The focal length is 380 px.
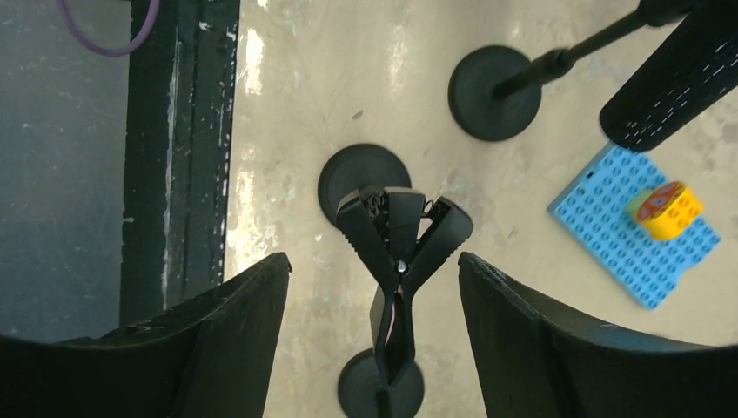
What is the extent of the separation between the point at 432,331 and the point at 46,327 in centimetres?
45.4

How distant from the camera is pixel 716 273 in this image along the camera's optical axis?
0.500 meters

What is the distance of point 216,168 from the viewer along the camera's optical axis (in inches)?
16.91

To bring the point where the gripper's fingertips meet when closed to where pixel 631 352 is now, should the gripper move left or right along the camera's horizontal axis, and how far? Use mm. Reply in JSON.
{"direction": "right", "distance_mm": 36}

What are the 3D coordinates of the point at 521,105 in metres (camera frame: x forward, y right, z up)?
(0.435, 0.168, 0.125)

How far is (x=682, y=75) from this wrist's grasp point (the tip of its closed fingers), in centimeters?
17.8

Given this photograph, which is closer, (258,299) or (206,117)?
(258,299)

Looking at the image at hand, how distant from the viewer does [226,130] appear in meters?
0.426

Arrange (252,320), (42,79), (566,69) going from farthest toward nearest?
(42,79) > (566,69) > (252,320)

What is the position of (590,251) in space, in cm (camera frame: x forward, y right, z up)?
(46.1, 26.3, -4.6)

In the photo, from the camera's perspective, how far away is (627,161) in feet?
1.476

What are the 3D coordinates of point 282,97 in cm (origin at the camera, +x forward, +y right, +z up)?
(42.9, -10.6, 13.2)

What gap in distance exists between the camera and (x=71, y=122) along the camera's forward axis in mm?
406

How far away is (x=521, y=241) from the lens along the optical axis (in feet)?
1.549

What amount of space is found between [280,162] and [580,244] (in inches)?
15.19

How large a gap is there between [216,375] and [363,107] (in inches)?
15.35

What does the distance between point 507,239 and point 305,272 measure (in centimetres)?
25.2

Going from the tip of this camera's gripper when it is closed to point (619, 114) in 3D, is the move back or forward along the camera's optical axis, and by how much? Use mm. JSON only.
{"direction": "forward", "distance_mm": 66}

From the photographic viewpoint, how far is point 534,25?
0.441m

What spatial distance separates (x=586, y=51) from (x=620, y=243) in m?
0.287

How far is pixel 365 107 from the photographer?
437 mm

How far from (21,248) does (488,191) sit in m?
0.539

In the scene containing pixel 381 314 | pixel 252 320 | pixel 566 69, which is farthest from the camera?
pixel 566 69

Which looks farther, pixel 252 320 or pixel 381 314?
pixel 381 314

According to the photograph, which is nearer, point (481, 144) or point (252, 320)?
point (252, 320)

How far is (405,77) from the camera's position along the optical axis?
43.7 centimetres

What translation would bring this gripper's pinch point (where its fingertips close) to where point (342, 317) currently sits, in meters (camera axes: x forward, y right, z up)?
(0.317, -0.039, -0.101)
